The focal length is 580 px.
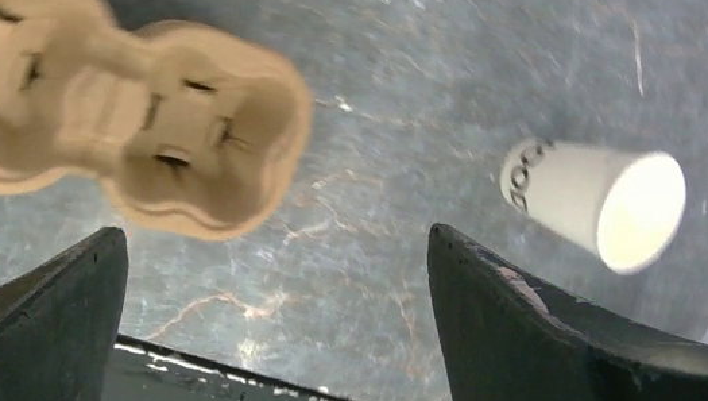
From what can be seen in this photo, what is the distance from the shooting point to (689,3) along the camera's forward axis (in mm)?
577

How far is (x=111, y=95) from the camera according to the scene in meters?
0.255

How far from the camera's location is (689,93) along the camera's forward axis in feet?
2.038

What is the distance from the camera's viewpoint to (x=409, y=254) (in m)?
0.491

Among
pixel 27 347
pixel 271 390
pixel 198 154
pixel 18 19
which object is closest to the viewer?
pixel 27 347

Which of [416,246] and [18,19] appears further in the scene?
[416,246]

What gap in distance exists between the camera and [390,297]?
1.625 feet

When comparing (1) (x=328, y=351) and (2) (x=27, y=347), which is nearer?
(2) (x=27, y=347)

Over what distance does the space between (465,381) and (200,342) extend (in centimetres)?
32.6

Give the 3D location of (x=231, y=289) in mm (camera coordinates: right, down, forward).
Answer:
(-89, 64, 414)

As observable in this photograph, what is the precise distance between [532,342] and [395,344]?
437 mm

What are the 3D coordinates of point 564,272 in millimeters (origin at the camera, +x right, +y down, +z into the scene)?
(204, 69, 605)

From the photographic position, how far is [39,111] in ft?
0.860

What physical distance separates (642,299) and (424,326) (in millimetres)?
306

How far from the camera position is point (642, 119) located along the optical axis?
0.594 meters

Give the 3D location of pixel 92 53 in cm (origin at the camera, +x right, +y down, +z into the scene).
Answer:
(-12.0, -6.7, 25.2)

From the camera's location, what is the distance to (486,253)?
0.424 ft

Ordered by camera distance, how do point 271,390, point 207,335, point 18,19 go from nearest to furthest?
point 18,19 < point 207,335 < point 271,390

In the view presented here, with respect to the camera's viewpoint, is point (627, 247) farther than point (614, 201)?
Yes

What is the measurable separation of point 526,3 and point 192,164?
0.303 meters

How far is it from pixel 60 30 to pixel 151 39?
0.157ft

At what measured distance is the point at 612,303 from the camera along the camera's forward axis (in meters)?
0.666

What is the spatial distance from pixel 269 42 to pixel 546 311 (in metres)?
0.311
